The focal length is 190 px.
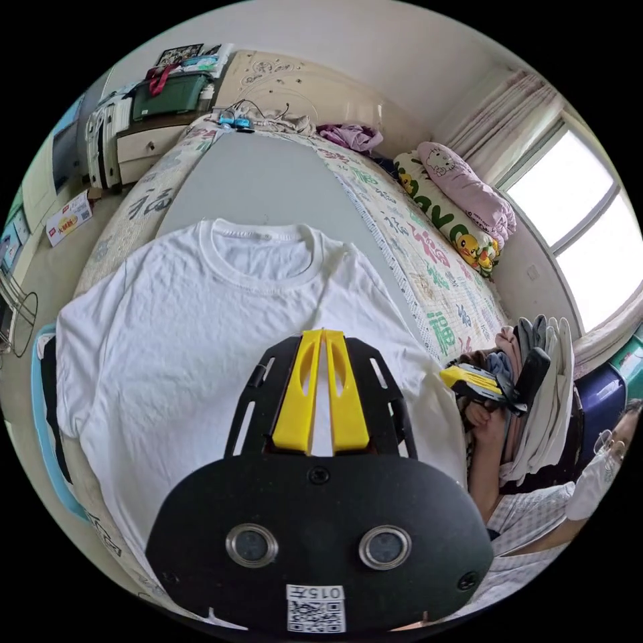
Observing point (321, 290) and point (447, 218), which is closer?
point (321, 290)

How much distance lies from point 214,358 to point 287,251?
18.5cm

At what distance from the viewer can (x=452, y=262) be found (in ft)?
2.14

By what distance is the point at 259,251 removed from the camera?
24.8 cm

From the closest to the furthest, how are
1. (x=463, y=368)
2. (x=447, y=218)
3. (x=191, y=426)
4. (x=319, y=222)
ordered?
(x=191, y=426) → (x=463, y=368) → (x=319, y=222) → (x=447, y=218)

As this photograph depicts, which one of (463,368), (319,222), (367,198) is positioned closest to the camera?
(463,368)

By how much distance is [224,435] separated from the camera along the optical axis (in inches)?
5.62

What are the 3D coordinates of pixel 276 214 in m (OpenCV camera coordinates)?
(-0.088, -0.210, 0.304)

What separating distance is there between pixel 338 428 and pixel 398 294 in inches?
13.11

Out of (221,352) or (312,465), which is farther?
(221,352)

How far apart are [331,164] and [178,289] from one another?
2.659 feet

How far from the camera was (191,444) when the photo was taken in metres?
0.13

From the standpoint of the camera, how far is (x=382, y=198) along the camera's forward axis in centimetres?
62.6

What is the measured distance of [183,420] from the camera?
0.13 meters

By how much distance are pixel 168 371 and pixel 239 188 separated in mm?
365

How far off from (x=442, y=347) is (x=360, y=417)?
37.5cm

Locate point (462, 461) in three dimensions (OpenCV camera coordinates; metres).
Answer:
(0.265, 0.253, 0.246)

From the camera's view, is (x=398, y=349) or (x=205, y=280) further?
(x=398, y=349)

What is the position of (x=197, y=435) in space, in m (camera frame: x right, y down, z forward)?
(-0.116, 0.098, 0.132)

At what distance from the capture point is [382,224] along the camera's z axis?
48.2cm

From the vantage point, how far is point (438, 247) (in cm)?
64.9

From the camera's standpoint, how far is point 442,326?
38.7 centimetres

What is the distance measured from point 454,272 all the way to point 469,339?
0.994ft
